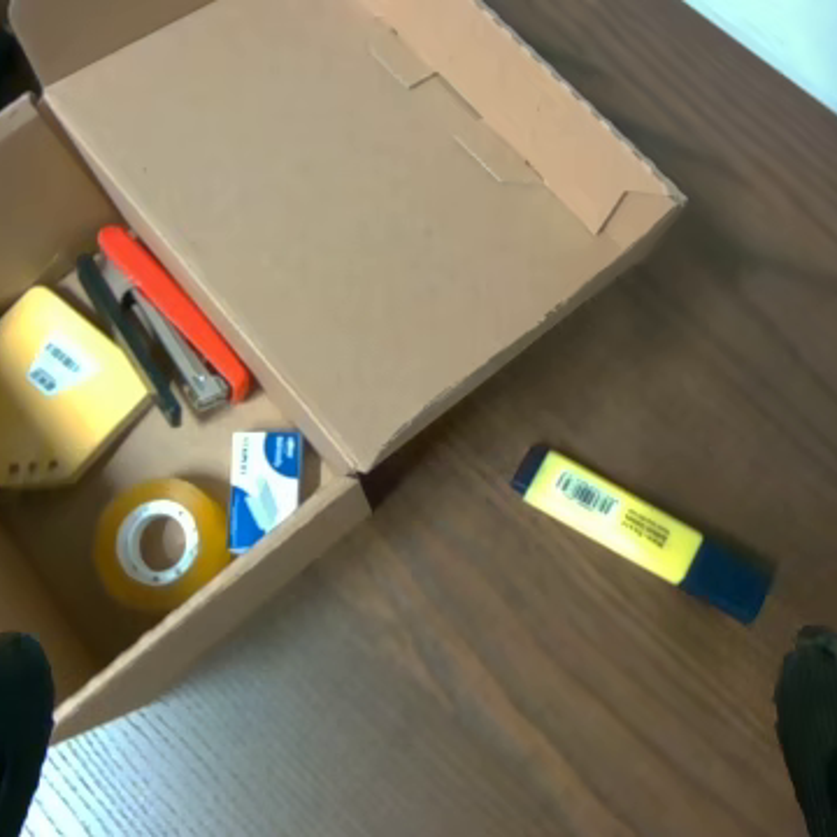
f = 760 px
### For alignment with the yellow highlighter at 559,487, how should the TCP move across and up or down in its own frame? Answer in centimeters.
6.6 centimeters to the right, 9.3 centimeters down

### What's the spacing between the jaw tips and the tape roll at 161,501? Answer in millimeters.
about 251 millimeters

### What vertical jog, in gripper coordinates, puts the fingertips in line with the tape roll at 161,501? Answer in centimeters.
9.6 centimeters down

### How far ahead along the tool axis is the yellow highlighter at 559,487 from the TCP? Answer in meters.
about 0.214 meters

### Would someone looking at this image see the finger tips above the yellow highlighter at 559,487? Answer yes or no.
no

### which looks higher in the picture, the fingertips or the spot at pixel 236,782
the fingertips

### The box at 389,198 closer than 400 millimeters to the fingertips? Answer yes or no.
yes

